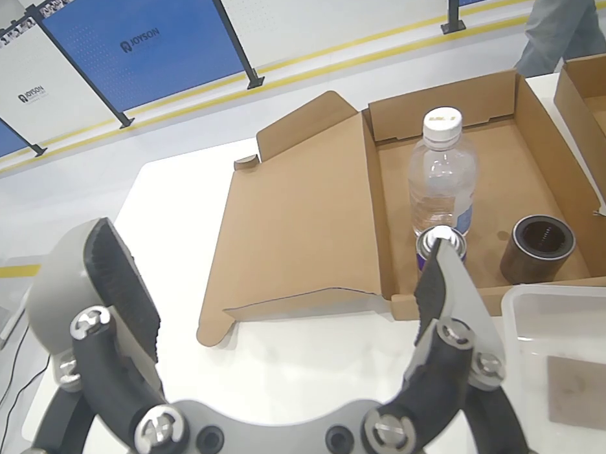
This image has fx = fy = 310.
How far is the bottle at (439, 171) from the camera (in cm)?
27.4
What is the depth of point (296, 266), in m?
0.404
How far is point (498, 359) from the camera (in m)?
0.078
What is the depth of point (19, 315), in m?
1.774
